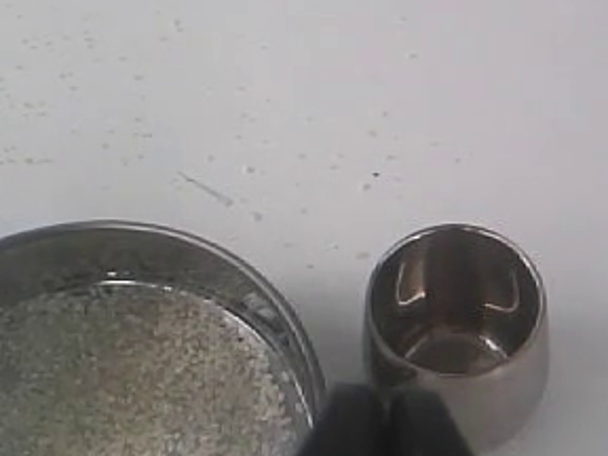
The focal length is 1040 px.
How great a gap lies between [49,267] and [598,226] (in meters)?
0.254

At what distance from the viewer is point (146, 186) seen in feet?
1.758

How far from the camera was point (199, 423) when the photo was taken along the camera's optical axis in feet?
1.475

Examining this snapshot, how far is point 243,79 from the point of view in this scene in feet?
1.885

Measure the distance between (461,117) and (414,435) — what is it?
447mm

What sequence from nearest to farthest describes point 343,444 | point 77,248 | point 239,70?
1. point 343,444
2. point 77,248
3. point 239,70

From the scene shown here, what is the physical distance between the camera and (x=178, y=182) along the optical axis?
53.5 cm

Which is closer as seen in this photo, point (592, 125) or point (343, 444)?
point (343, 444)

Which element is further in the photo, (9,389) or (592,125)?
(592,125)

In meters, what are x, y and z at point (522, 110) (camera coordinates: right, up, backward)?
(0.114, 0.061, -0.534)

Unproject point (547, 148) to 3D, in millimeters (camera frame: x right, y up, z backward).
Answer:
(123, 40, -516)

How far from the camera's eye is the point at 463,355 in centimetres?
44.7

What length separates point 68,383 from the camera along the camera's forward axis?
1.538 feet

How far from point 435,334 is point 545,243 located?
3.06 inches

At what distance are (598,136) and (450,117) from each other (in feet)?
0.251

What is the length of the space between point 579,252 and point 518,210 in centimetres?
3.7

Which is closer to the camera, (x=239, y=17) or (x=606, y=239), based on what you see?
(x=606, y=239)

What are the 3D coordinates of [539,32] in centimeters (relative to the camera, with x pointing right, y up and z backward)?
(13.1, 10.9, -56.8)

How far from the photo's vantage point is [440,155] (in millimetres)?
524

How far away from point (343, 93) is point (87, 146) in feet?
0.451

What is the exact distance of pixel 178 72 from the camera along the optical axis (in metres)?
0.585

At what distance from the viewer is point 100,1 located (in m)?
0.631

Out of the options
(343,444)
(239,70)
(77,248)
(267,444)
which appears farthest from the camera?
(239,70)
